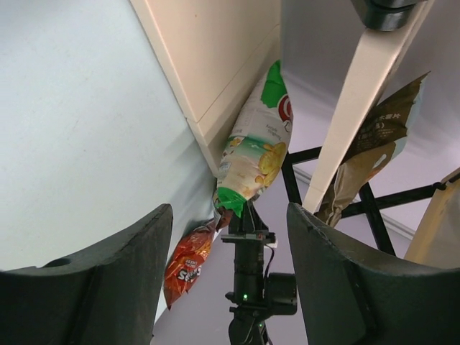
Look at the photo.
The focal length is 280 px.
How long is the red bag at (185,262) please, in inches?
8.9 in
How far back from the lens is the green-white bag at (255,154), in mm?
468 mm
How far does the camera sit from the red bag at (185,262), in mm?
692 mm
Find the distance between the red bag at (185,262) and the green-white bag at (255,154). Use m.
0.371 m
